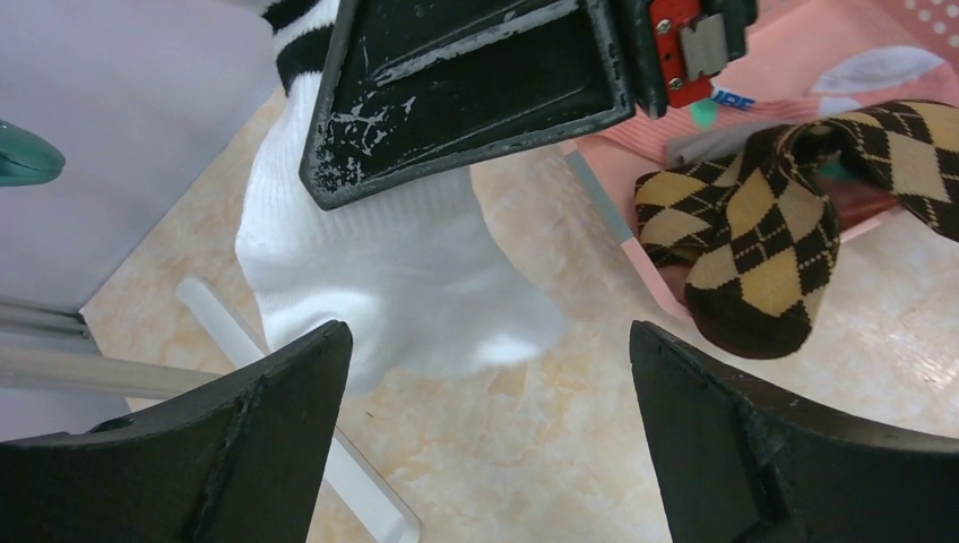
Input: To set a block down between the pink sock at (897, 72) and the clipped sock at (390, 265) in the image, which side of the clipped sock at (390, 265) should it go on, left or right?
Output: right
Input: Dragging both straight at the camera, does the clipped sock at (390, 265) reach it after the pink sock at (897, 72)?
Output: no
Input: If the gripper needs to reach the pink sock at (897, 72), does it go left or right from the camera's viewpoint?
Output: right
